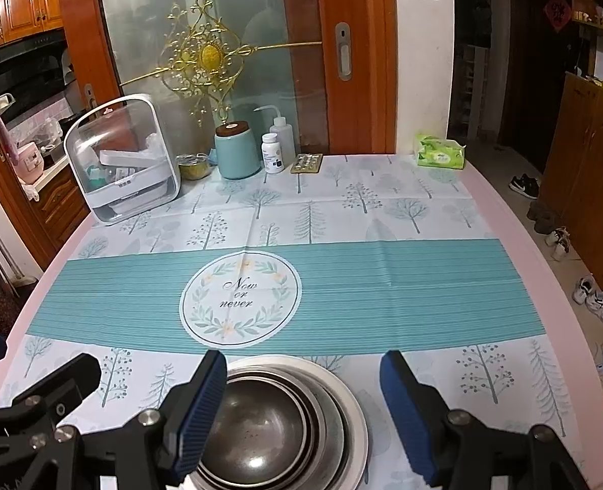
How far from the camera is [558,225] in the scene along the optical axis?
1.54 m

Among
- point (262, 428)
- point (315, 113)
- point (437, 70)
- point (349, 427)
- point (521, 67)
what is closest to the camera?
point (262, 428)

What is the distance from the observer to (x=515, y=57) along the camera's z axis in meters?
2.08

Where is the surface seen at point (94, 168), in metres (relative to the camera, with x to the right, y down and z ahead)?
(-0.494, -0.197, 0.608)

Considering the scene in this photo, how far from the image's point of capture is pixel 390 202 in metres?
0.65

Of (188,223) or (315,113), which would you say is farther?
(315,113)

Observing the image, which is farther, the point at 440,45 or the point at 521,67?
the point at 521,67

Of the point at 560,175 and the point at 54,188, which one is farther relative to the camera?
the point at 560,175

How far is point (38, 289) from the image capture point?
1.796ft

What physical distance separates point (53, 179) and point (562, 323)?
205.5cm

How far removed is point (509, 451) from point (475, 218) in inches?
24.22

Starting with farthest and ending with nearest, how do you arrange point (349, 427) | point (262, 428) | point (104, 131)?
1. point (104, 131)
2. point (349, 427)
3. point (262, 428)

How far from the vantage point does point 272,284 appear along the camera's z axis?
494mm

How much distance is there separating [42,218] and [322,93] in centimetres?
146.6

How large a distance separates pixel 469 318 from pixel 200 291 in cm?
43.2

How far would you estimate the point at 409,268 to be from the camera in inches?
19.30

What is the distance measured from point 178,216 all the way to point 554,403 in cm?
80.8

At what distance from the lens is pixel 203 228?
25.08 inches

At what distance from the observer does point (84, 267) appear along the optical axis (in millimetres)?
585

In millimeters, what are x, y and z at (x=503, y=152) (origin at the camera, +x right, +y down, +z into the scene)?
(2054, -999, 2592)

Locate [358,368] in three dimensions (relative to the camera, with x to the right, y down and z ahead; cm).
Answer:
(7.3, 15.7, 36.6)

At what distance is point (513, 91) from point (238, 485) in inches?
138.22

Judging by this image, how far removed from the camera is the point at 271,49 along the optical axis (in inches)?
27.76
